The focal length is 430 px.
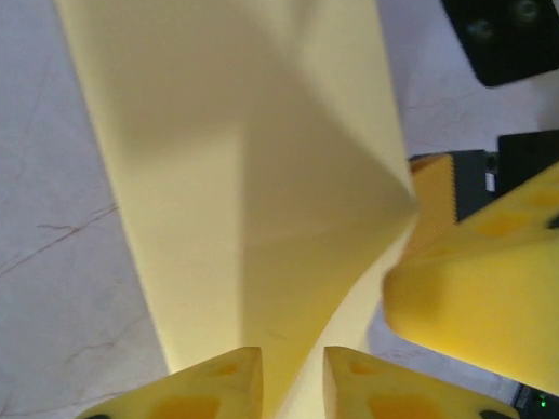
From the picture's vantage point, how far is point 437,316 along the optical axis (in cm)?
9.1

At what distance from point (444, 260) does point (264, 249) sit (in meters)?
0.065

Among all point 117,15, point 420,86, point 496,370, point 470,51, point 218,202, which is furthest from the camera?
point 420,86

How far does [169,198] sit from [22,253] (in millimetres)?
38

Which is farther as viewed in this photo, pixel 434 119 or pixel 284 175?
pixel 434 119

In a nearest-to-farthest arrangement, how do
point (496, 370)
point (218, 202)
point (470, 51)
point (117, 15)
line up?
point (496, 370) → point (117, 15) → point (218, 202) → point (470, 51)

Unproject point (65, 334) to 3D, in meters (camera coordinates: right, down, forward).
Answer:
(-0.048, 0.028, 0.096)

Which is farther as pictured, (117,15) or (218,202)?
(218,202)

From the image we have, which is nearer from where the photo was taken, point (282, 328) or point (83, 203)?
point (83, 203)

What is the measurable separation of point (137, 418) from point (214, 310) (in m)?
0.063

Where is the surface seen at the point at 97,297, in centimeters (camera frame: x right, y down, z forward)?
(-4.3, 2.1, 10.2)

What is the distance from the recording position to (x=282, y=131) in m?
0.147

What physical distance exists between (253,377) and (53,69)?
7.9 cm

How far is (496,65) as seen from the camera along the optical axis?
0.497 ft

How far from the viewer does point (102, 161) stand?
103mm

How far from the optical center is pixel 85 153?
3.96 inches

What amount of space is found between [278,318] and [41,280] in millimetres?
75

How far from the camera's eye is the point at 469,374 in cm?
28.9

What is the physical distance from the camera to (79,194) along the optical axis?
0.326 feet

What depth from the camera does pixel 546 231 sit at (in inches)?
3.23

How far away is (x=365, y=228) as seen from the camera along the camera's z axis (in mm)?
161

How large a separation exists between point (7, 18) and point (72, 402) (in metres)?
0.085

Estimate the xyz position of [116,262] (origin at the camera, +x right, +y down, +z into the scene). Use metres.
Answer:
(-0.040, 0.013, 0.106)
